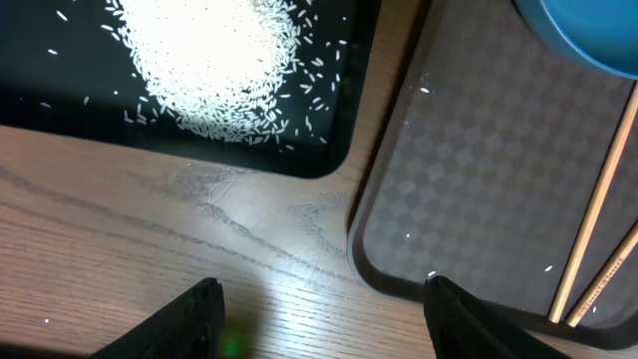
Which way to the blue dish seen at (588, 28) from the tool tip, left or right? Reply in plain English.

Hmm, right.

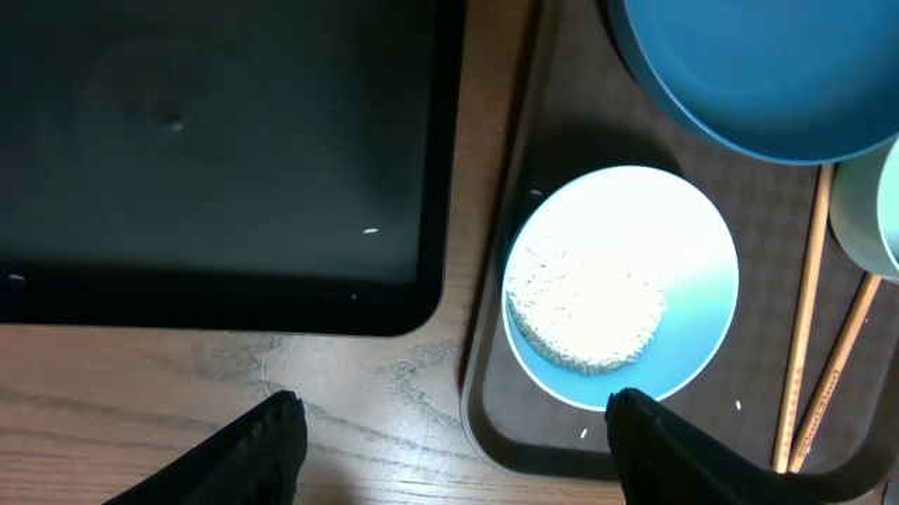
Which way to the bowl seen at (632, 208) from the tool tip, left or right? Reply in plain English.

Hmm, right.

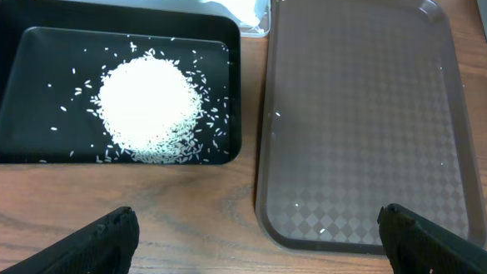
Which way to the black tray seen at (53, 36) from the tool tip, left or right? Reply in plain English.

Hmm, left.

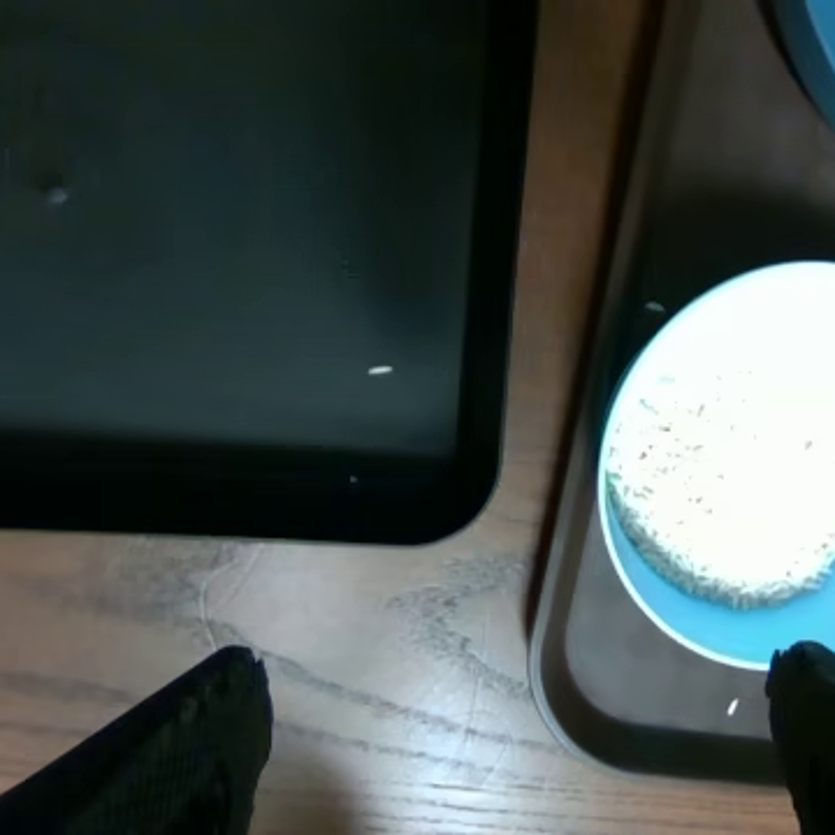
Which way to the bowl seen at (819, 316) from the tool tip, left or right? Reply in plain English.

Hmm, right.

